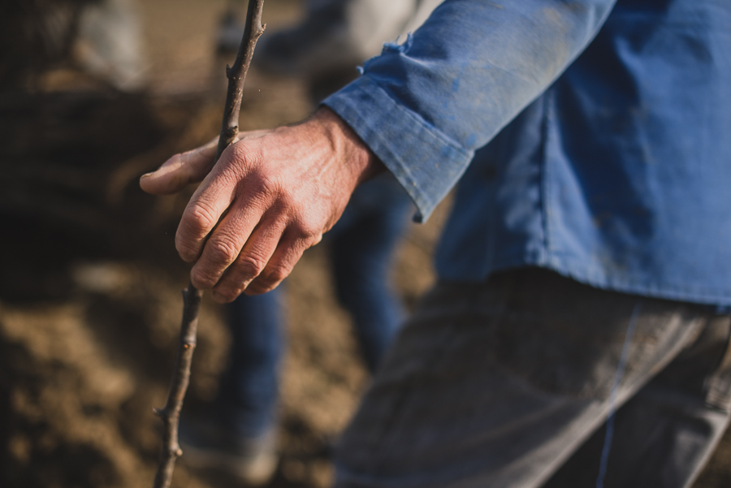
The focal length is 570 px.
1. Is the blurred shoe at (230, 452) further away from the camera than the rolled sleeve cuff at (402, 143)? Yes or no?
yes
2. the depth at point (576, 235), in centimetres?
66.7 centimetres
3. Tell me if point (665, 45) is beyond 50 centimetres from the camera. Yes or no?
yes
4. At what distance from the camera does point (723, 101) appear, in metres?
0.640 metres
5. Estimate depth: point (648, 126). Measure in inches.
25.5 inches
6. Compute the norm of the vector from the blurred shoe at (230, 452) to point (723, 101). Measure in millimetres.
1042 millimetres
